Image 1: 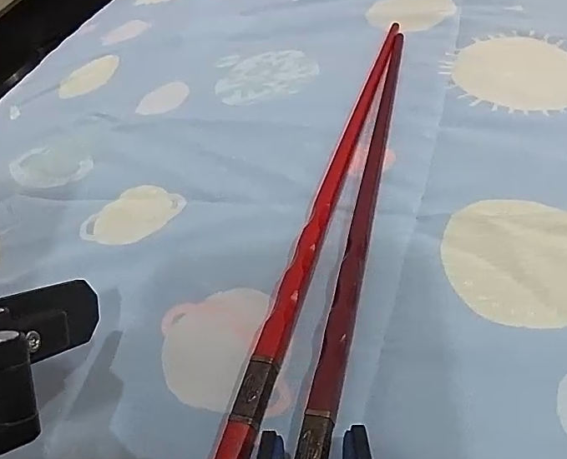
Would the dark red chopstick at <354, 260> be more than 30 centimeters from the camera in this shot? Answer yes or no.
no
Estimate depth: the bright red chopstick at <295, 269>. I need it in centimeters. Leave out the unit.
16.2
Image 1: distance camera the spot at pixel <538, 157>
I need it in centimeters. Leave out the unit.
17.3
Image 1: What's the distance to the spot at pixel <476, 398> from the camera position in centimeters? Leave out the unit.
12.1
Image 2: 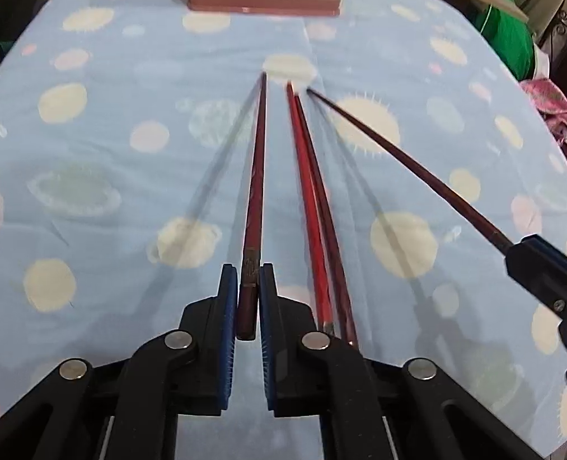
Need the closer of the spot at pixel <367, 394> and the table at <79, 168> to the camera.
spot at pixel <367, 394>
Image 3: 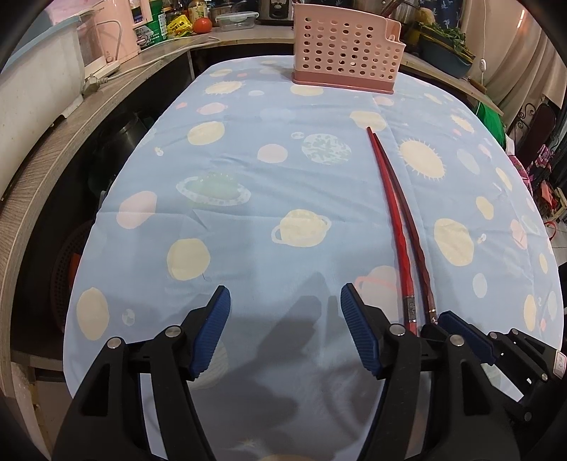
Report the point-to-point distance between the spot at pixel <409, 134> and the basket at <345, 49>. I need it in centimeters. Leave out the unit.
16.9
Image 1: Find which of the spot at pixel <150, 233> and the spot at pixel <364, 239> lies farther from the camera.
spot at pixel <150, 233>
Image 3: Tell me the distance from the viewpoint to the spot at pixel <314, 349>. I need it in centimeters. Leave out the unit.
12.3
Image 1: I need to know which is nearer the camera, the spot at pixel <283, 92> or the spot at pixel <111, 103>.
spot at pixel <283, 92>
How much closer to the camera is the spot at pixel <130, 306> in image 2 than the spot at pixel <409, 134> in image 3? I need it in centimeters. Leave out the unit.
5.6
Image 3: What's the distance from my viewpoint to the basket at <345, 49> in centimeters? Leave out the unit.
24.2
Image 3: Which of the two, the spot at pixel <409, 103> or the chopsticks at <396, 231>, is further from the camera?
spot at pixel <409, 103>
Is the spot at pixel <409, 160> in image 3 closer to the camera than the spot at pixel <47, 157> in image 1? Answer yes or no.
yes
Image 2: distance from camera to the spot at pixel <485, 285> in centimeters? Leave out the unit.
23.3
